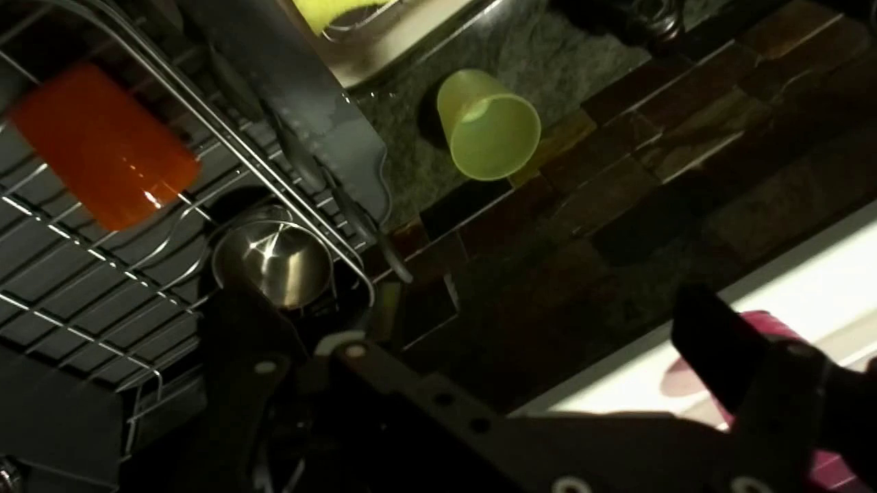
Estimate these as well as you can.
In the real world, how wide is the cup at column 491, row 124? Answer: around 7.4 cm
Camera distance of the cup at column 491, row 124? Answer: around 43.6 cm
